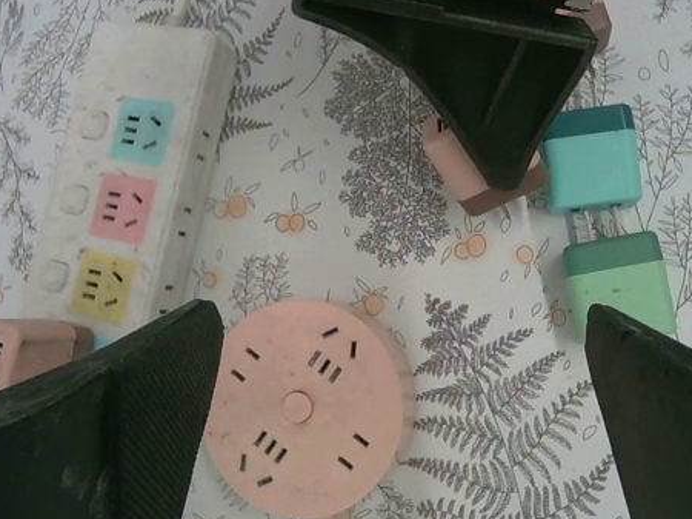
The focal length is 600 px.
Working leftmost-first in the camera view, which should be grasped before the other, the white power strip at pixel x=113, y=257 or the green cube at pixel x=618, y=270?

the white power strip

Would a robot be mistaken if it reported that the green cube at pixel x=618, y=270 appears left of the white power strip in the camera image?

yes

